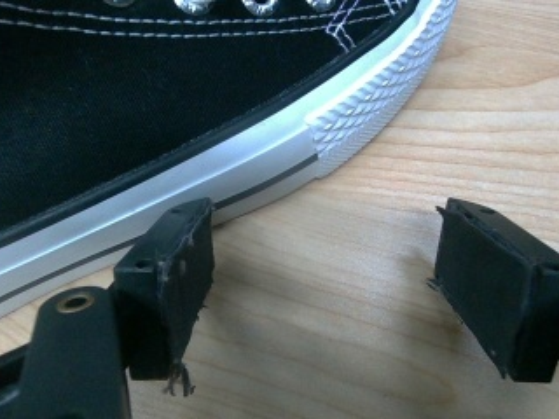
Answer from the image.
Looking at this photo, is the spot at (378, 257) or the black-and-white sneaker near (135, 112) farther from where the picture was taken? The spot at (378, 257)
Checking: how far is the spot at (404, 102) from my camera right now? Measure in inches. About 5 inches
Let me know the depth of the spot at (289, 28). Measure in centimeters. About 10 centimeters
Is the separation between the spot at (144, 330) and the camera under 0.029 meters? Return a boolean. False
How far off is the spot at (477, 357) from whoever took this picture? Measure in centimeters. About 10 centimeters
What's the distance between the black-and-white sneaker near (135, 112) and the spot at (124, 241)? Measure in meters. About 0.03 meters
